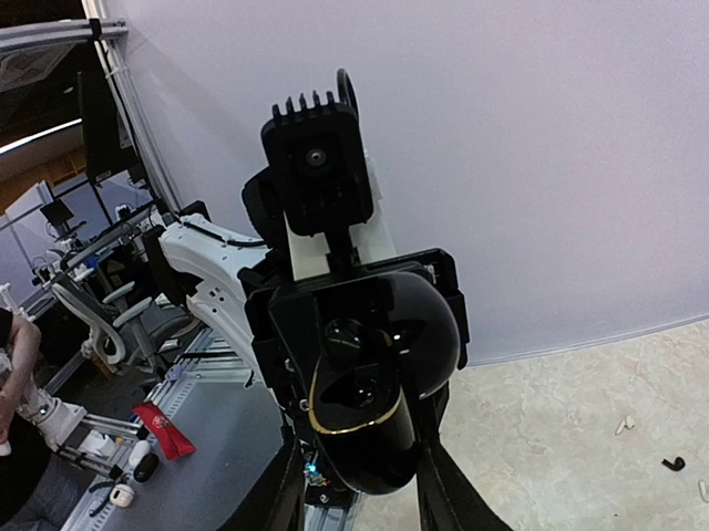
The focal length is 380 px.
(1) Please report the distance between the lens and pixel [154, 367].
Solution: 184.9cm
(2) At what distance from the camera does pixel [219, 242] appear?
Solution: 37.2cm
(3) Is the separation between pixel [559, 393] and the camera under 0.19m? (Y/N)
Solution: N
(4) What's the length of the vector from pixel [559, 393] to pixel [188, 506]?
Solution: 60.5cm
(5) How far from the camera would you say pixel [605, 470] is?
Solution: 34.3cm
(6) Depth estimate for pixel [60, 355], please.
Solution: 257.1cm
